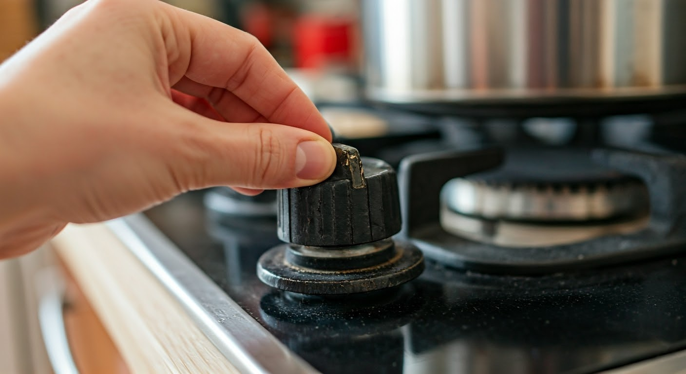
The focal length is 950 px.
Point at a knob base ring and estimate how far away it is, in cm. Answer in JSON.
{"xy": [339, 279], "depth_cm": 29.2}
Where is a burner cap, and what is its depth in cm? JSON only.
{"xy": [548, 189], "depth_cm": 35.8}
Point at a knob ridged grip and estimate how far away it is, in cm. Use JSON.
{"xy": [343, 204], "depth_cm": 29.1}
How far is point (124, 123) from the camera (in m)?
0.270
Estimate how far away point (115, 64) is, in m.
0.272
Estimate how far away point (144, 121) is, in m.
0.273
